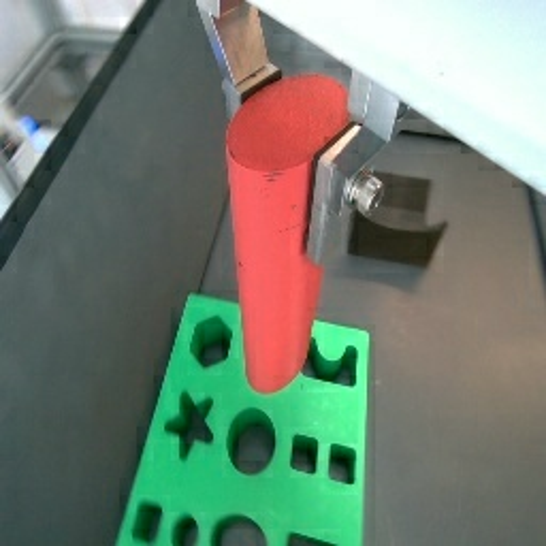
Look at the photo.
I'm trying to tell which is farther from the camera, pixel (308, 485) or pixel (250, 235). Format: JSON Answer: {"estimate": "pixel (308, 485)"}
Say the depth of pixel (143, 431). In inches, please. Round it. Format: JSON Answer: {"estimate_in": 16}
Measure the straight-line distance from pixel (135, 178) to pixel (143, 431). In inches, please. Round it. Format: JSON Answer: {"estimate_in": 10}
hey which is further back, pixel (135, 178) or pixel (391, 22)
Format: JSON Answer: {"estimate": "pixel (135, 178)"}
